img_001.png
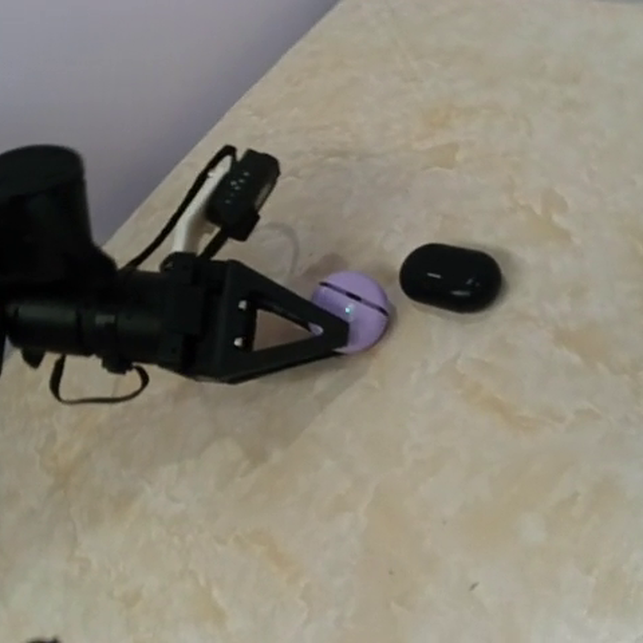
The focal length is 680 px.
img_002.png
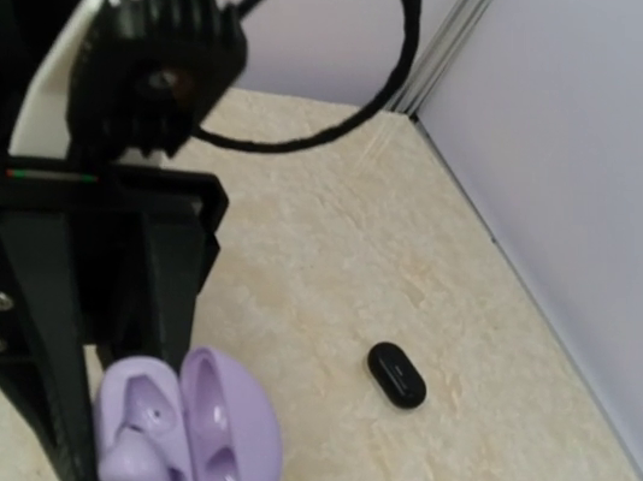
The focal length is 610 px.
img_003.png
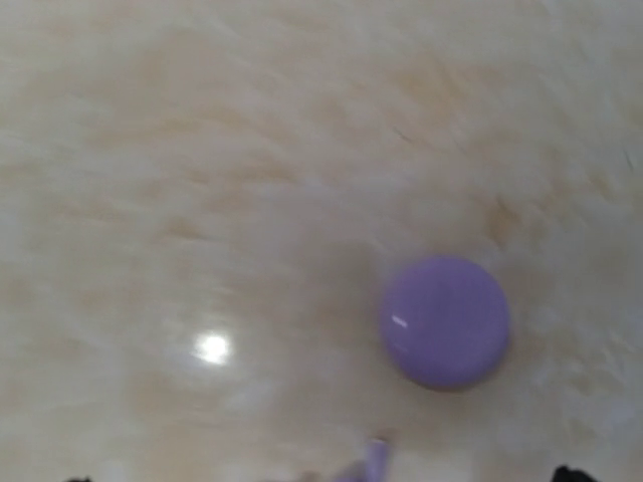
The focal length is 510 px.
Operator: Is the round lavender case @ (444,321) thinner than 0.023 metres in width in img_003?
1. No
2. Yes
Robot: 1
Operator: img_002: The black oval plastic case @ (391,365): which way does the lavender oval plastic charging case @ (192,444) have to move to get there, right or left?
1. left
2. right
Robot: 2
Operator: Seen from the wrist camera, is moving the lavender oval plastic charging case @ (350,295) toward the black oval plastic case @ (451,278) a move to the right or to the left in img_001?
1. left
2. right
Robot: 2
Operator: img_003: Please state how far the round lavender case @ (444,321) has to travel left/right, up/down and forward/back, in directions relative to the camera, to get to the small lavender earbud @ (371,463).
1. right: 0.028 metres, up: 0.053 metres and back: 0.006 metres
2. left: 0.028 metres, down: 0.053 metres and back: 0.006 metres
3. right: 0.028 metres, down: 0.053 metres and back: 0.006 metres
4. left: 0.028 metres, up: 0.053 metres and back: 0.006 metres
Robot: 2
